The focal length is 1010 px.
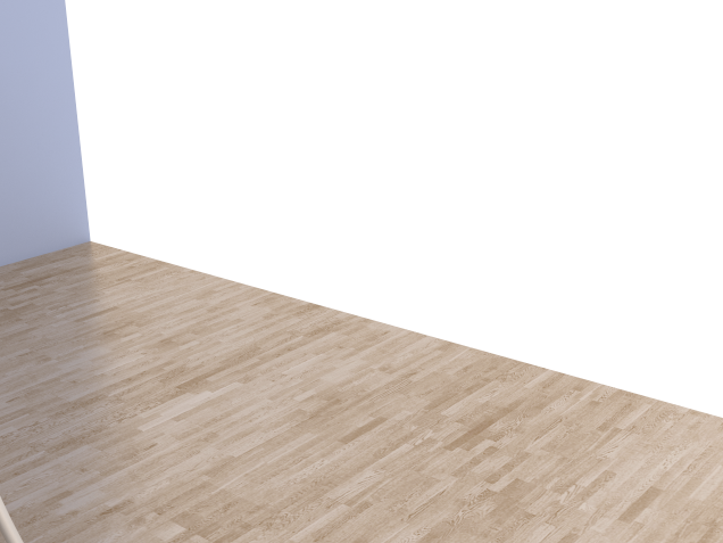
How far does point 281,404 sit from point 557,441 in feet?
2.69

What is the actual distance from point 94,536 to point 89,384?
2.94 ft

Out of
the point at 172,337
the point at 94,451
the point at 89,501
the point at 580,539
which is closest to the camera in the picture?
the point at 580,539

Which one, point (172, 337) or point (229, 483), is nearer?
point (229, 483)

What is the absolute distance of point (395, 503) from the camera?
8.17ft

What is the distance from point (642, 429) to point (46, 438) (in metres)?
1.69

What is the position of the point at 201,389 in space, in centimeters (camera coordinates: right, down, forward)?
(-50, 37, 313)

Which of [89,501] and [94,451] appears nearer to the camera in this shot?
[89,501]

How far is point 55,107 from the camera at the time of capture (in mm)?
4405

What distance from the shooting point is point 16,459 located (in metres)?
2.70

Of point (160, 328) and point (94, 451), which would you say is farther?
point (160, 328)

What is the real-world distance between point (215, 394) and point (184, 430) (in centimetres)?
25

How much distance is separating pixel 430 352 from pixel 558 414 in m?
0.58

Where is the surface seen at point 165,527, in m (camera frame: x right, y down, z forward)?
(-0.47, 0.62, 2.39)

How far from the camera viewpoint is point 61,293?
4.00 metres

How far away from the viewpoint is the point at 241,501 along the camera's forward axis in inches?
98.4

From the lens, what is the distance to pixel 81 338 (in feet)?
11.6

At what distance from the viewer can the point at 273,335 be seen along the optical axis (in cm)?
356

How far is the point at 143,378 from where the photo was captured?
3.21m

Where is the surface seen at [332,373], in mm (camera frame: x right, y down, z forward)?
(-94, 331, 3238)

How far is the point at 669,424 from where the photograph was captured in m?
2.90

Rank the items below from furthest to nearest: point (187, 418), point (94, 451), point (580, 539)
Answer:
point (187, 418) → point (94, 451) → point (580, 539)

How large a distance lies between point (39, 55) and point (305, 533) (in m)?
2.76
